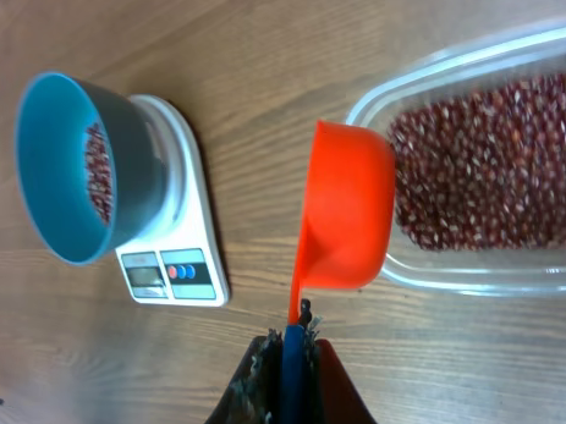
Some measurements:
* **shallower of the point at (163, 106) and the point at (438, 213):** the point at (438, 213)
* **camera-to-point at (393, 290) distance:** 0.299 m
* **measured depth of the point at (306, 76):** 0.316 m
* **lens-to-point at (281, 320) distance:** 0.369 m
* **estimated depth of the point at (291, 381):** 0.074 m
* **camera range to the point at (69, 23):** 0.500 m
